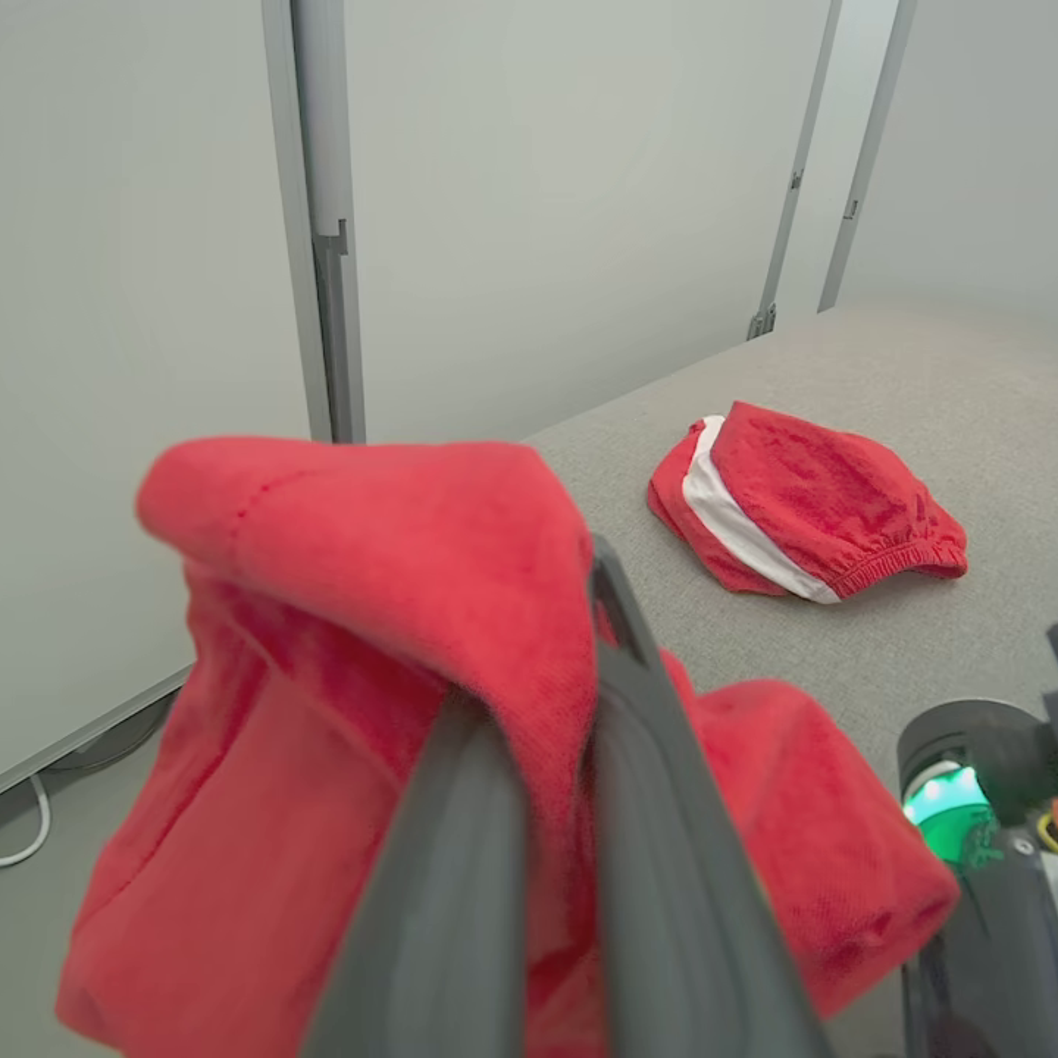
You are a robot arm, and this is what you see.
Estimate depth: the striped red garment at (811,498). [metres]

The range from the camera to the striped red garment at (811,498) is 0.47 m.

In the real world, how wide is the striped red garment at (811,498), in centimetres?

The width across the striped red garment at (811,498) works out to 11 cm.

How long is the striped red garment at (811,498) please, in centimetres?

Measured end to end, the striped red garment at (811,498) is approximately 23 cm.

